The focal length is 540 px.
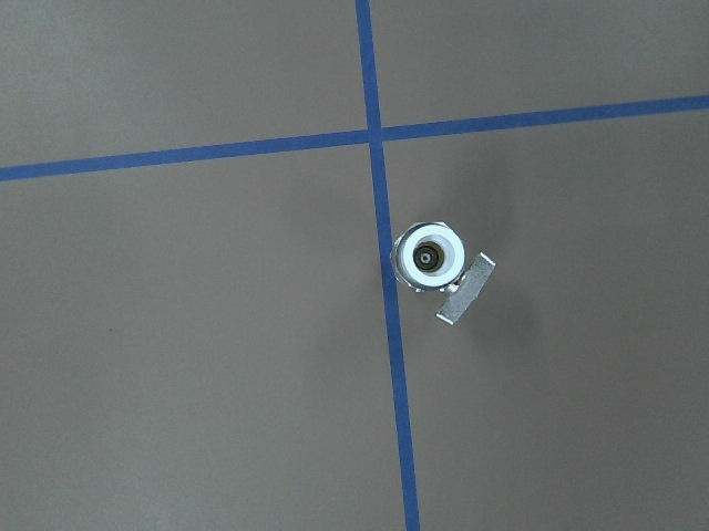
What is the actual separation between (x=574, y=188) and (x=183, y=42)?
0.303 metres

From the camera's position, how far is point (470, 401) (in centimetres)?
38.1

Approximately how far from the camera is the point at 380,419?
15.02 inches

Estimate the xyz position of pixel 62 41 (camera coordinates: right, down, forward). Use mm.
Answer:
(-249, -163, 394)

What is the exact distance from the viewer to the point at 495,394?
1.251 ft

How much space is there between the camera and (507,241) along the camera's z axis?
0.385 meters

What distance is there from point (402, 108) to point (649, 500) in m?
0.328

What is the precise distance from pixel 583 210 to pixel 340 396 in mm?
217

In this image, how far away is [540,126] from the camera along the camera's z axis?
38.9 cm

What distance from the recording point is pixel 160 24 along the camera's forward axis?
1.293ft

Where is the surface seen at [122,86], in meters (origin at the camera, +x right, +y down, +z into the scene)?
(-0.203, -0.129, 0.392)

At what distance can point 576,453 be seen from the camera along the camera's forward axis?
379 mm

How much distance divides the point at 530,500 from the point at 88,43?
1.505 ft

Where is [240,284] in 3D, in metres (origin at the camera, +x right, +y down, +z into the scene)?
(-0.114, 0.016, 0.386)

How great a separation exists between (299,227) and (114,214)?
0.441ft

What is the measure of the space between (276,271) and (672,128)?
0.303 metres

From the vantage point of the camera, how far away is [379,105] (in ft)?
1.283

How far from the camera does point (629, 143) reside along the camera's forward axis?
15.26 inches
